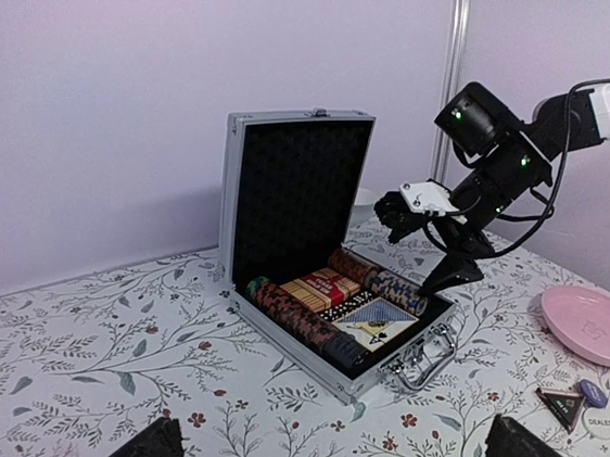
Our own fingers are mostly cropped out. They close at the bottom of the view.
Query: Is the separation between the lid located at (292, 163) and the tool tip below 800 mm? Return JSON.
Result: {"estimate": true}
